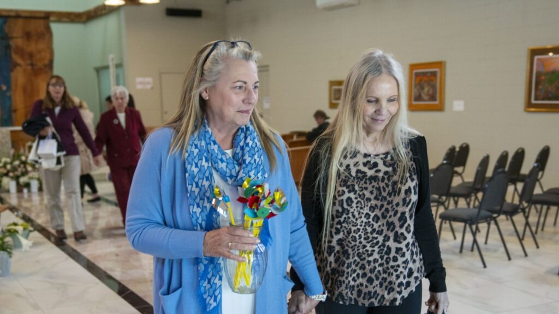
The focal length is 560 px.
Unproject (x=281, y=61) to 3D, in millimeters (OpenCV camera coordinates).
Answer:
(58, -2251, 13180)

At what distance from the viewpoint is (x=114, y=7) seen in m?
13.6

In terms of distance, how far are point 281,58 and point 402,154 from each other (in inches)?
451

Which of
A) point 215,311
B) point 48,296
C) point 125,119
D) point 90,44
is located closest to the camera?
point 215,311

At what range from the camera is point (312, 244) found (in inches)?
79.7

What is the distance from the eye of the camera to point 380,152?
6.59 feet

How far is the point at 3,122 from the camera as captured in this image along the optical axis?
439 inches

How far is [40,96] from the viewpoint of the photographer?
444 inches

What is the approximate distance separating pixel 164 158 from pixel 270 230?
0.38 meters

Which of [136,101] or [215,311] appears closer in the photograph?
[215,311]

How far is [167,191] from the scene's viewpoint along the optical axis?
5.31 feet

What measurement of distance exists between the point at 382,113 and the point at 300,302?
700 mm

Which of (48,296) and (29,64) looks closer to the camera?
(48,296)

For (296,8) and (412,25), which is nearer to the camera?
(412,25)

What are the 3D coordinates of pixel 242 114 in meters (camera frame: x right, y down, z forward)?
(-0.11, -0.13, 1.64)

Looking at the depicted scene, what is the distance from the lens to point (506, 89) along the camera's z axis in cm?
811

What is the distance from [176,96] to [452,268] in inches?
411

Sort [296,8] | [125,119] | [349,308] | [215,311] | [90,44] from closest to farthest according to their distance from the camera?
[215,311] → [349,308] → [125,119] → [296,8] → [90,44]

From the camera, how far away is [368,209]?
1943 mm

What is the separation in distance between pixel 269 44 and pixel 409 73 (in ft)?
15.2

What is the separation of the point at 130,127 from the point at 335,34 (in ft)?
21.3

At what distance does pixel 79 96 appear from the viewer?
51.9 feet

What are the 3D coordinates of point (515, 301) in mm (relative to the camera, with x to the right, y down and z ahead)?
(1748, 1069, 4152)
